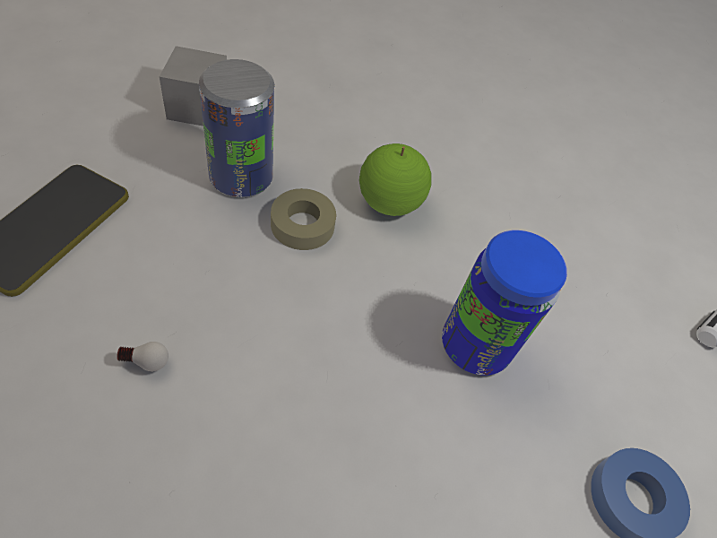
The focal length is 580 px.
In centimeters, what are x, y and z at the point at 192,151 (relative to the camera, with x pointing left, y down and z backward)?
(17.9, -12.7, -62.5)

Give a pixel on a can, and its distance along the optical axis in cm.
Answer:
(238, 126), 51.6 cm

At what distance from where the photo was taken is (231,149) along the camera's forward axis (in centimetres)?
53.7

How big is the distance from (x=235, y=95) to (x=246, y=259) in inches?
5.88

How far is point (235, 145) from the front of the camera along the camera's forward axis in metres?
0.534

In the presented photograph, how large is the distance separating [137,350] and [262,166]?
8.37 inches

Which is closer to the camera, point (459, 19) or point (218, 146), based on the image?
point (218, 146)

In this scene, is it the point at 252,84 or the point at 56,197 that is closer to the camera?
the point at 252,84

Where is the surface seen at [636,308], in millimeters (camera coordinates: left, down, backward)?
(-277, 40, -578)

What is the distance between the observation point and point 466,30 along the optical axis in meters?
0.836

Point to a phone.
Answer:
(53, 224)

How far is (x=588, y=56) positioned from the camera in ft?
2.748

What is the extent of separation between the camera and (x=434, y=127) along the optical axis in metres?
0.700

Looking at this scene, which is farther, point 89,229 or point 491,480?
point 89,229

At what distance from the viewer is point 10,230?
525 millimetres

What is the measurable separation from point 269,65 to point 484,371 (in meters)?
0.469

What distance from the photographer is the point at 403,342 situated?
1.707ft

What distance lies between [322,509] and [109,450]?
16.4cm

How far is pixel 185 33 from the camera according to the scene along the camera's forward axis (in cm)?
74.5
